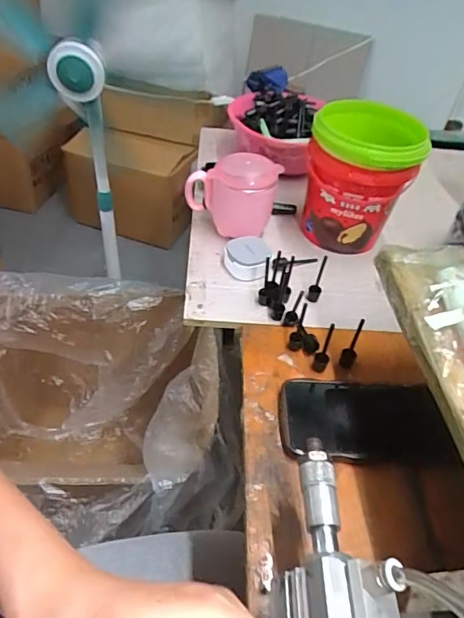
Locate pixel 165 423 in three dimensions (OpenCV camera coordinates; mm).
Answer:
(-111, 191, 758)

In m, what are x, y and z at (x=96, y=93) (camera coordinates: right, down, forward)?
(-0.251, -0.398, 0.844)

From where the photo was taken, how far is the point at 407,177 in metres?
0.530

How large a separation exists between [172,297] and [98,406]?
0.354 meters

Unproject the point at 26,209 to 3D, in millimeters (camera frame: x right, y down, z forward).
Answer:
(-828, -401, 1836)

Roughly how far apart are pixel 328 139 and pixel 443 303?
26.9 centimetres

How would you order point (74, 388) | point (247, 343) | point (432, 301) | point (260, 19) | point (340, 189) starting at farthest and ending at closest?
1. point (260, 19)
2. point (74, 388)
3. point (340, 189)
4. point (247, 343)
5. point (432, 301)

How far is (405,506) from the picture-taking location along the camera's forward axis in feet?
1.214

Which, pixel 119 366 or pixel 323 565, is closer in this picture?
pixel 323 565

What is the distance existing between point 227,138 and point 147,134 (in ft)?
3.132

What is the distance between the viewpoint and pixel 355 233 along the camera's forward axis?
576mm

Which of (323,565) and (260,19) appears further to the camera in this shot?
(260,19)

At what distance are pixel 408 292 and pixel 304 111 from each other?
439mm

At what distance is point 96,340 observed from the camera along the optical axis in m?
0.880

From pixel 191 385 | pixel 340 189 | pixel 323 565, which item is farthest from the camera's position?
pixel 191 385

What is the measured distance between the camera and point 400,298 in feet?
1.170

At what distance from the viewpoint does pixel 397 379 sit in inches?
17.58

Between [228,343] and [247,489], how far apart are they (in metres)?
1.009

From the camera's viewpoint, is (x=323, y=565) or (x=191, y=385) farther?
(x=191, y=385)

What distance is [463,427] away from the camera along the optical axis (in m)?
0.272

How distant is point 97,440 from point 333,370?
75.1 centimetres

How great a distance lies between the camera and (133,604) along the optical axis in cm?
17.8

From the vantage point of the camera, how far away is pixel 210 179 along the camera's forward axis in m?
0.554
